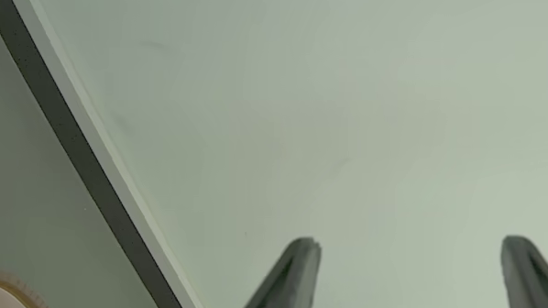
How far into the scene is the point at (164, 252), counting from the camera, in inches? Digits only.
28.8
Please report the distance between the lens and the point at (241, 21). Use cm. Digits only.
59.1
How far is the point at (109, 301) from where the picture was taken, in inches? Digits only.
27.7
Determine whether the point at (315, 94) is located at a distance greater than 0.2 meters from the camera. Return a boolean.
True
